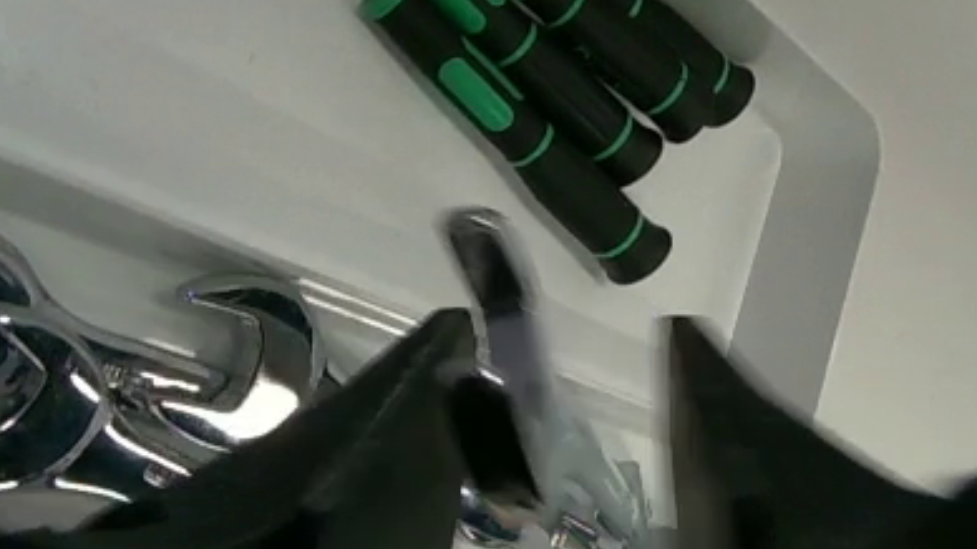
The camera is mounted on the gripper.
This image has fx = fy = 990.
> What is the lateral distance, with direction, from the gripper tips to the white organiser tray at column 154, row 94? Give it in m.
0.075 m to the left
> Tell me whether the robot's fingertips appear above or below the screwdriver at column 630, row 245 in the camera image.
Below
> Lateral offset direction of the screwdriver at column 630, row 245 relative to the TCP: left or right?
Right
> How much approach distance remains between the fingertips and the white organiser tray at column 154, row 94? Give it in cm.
~4.6 cm
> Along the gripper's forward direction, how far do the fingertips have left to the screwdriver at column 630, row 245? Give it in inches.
~2.7 in
